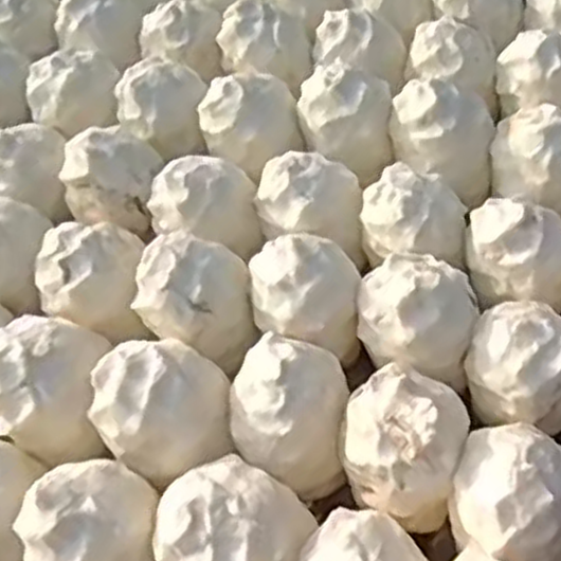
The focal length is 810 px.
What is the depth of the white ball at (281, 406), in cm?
54.1
